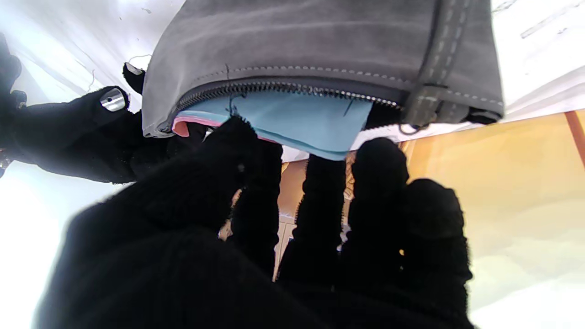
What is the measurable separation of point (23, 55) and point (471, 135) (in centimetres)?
78.6

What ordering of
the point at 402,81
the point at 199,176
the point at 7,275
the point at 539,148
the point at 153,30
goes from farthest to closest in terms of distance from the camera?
the point at 7,275, the point at 539,148, the point at 153,30, the point at 402,81, the point at 199,176

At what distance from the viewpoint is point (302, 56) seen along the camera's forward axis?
109 mm

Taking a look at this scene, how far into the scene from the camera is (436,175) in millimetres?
463

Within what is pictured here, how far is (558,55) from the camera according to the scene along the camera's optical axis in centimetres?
25.9

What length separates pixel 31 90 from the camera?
53.9 cm

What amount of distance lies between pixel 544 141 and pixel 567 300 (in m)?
0.21

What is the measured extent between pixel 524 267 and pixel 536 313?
52 millimetres

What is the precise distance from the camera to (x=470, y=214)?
15.43 inches

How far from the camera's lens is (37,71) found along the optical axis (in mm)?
459

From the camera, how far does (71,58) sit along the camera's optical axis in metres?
0.40

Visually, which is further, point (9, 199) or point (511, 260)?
point (9, 199)

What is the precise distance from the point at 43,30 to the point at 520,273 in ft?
2.37

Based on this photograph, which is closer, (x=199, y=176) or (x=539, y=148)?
(x=199, y=176)

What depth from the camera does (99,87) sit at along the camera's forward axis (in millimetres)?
489

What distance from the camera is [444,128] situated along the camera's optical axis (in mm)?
450

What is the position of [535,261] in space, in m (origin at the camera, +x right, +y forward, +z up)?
(0.311, 0.311, -0.120)

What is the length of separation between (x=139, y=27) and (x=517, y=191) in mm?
558

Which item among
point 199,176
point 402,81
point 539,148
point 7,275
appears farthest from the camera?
point 7,275

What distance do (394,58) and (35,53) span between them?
1.863 ft

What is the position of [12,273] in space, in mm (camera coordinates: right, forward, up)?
(-707, 617, -271)

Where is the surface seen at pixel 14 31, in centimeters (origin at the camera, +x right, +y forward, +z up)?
(-40.1, 35.2, 19.6)
